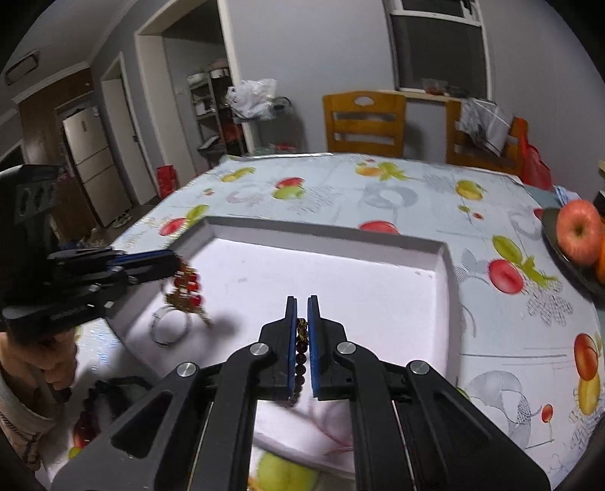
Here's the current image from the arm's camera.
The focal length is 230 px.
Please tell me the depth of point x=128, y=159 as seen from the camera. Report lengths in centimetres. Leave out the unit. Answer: 239.7
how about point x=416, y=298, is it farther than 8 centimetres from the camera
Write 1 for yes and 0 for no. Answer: 1
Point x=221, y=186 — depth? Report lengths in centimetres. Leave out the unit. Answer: 47.5
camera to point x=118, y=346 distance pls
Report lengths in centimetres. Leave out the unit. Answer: 18.2
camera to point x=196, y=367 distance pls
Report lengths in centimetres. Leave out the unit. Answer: 6.7
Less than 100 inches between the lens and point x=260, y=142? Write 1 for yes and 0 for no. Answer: 1
